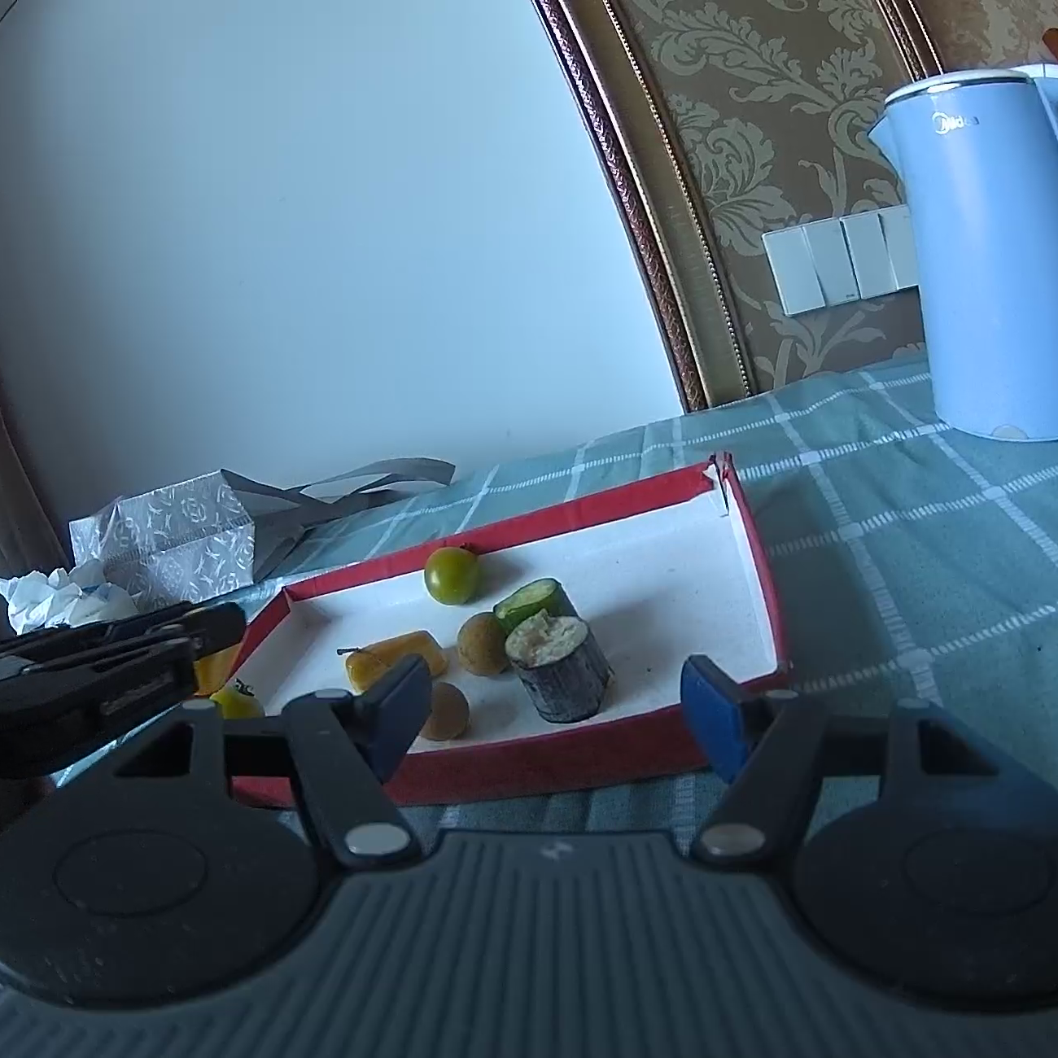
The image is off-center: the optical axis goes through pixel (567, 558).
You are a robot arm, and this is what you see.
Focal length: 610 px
Query: Suppose the camera sits at the origin with axes x right, y down, z forward. Where, in inches, is the pale blue electric kettle?
Result: (10.9, -4.6, 10.3)
